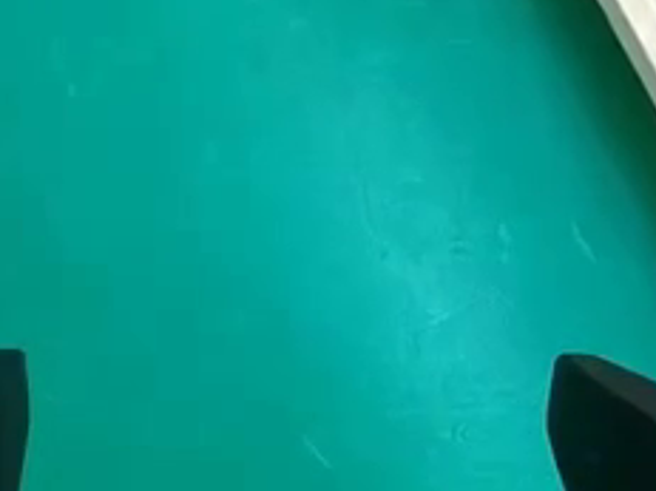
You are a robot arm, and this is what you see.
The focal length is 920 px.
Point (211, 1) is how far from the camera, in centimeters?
about 38.2 cm
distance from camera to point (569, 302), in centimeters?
about 36.4 cm
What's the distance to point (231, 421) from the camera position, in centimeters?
about 34.7 cm
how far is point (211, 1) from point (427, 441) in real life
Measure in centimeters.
about 19.7 cm
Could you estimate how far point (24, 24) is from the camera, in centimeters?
about 37.5 cm
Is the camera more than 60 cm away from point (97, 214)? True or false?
false
